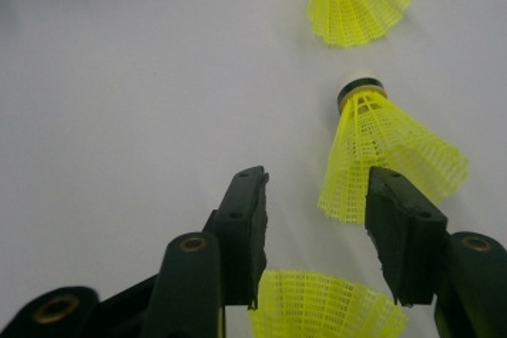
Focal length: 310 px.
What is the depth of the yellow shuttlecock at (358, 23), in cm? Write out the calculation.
True size ≈ 5.3 cm
Endpoints: (312, 23), (395, 23)
Size in pixels = 395 − 312 = 83 px
Distance = focal length × true size ÷ size in pixels = 310 × 5.3 ÷ 83 = 19.8 cm
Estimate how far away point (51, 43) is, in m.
0.20
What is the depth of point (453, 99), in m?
0.19
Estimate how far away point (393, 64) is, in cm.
19.5
